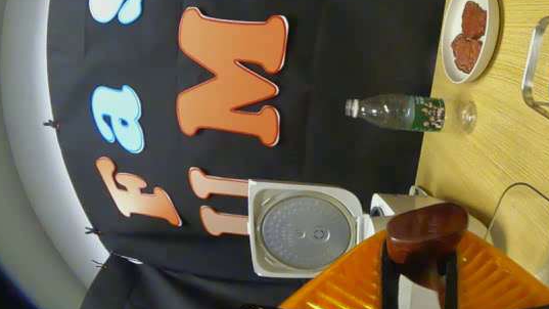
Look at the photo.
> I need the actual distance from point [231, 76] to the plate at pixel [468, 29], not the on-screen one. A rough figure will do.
About 592 mm apart.
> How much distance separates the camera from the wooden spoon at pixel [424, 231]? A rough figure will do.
About 94 mm from the camera.
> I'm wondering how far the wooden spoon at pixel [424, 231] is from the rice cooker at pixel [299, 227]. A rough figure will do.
Somewhere around 551 mm.
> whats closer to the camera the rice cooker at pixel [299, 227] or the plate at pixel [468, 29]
I'd say the plate.
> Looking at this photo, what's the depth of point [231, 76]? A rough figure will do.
It's roughly 837 mm from the lens.
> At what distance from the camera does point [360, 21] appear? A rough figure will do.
I'd say 703 mm.
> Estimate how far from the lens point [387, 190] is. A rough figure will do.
918 mm or so.
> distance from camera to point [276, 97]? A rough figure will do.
Estimated at 842 mm.
